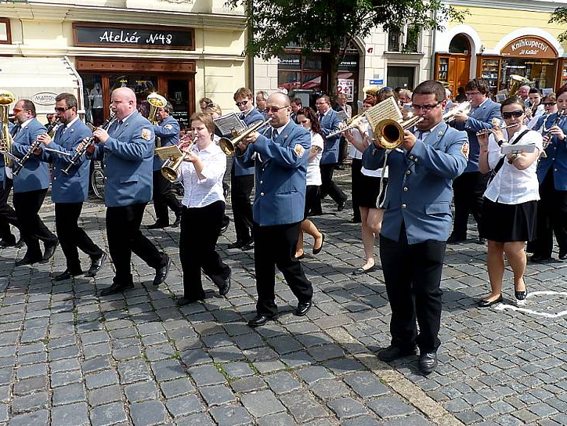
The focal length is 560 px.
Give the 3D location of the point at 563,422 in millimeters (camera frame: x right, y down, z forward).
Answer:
(1706, 1277, 3448)

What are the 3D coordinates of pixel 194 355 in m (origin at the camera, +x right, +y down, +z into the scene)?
(-0.69, 1.10, 4.34)

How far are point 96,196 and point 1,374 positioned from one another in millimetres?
7422

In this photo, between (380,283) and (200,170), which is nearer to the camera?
(200,170)

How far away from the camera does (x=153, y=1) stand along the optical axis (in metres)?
15.2

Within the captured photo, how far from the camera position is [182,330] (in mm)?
4788

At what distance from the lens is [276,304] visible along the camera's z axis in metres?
5.39

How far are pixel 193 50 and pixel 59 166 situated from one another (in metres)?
10.8

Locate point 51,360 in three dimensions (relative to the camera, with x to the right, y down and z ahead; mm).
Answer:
(-1793, 1140, 4292)

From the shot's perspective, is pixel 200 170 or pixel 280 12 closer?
pixel 200 170

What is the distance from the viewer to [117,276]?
5769mm

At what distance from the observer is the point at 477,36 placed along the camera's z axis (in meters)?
20.3

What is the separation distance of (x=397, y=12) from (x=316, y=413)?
423 inches

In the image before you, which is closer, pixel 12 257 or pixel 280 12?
pixel 12 257

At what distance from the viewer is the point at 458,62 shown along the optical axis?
67.0 ft

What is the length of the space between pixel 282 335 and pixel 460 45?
60.9 ft

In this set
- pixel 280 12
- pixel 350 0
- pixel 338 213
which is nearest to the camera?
pixel 338 213

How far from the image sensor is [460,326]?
4.84m

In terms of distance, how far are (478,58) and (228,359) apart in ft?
62.5

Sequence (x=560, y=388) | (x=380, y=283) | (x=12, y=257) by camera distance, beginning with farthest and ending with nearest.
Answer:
(x=12, y=257) > (x=380, y=283) > (x=560, y=388)

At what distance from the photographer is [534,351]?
14.3 ft

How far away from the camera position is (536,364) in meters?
4.17

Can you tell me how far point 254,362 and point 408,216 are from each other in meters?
1.57
